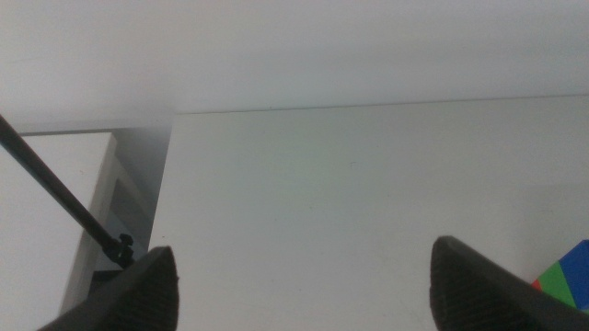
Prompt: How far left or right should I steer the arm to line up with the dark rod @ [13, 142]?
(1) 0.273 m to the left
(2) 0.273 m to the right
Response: (1) 0.273 m to the left

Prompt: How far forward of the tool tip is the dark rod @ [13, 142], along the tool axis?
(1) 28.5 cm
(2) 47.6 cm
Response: (1) 28.5 cm

